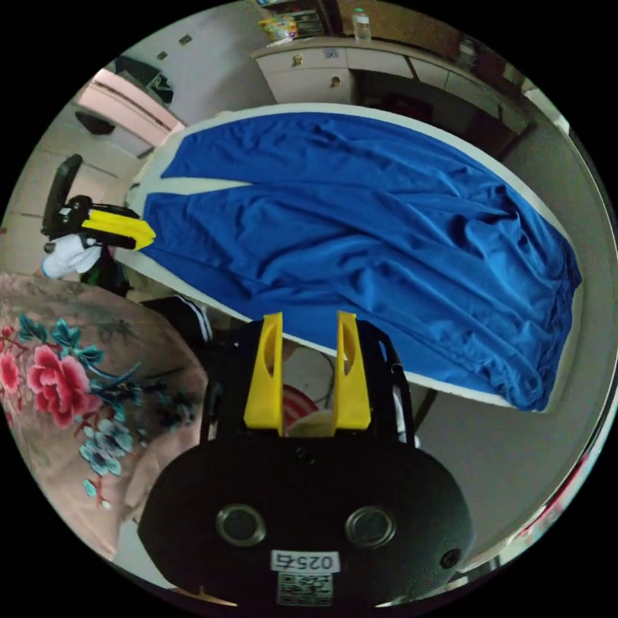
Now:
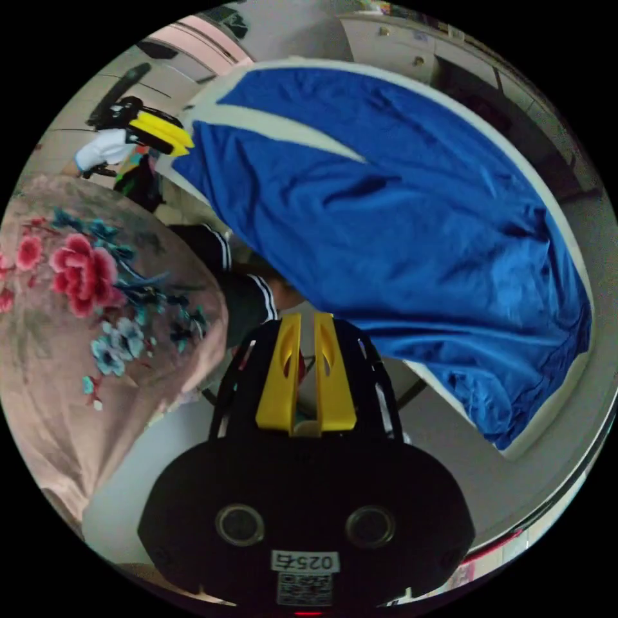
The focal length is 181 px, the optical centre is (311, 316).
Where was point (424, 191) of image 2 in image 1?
[396, 218]
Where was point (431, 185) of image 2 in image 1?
[400, 210]
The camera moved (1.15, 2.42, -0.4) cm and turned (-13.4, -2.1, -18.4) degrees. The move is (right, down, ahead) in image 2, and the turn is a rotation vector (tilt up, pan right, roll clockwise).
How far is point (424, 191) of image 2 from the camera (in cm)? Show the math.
In image 1: (396, 218)
Lens distortion: too large to triangulate
Depth: about 13.5 cm
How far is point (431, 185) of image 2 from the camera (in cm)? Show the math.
In image 1: (400, 210)
Lens distortion: too large to triangulate
Depth: about 13.1 cm
